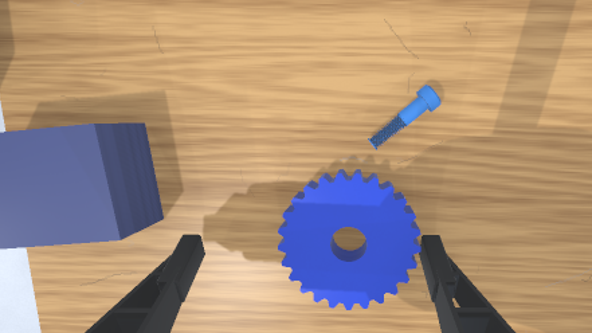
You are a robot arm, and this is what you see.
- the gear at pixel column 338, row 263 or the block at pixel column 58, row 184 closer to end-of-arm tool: the gear
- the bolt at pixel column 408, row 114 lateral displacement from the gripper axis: right: 3.7 cm
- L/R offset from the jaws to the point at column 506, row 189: right: 7.8 cm
